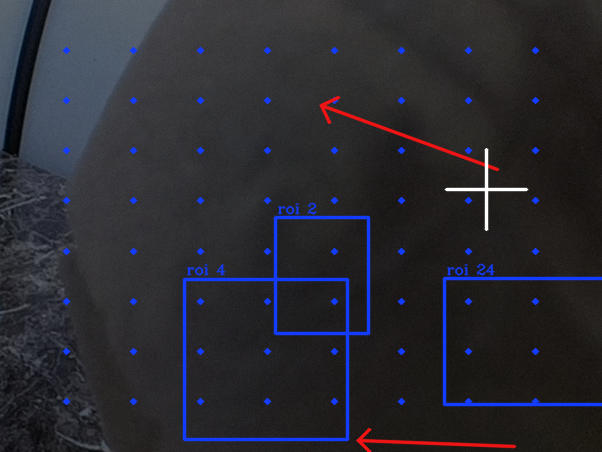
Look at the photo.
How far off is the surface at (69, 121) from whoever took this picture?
84.7 centimeters.
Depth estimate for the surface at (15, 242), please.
55.0 centimeters.
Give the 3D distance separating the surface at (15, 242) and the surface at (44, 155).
40.9 centimeters.
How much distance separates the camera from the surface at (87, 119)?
84.0 centimeters.
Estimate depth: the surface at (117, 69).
80.0 centimeters.
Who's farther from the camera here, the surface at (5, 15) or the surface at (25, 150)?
The surface at (25, 150).
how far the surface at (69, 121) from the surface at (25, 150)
15.2 centimeters.
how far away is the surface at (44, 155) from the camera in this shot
87.9 centimeters.
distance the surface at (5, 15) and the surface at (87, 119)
28.9 centimeters.
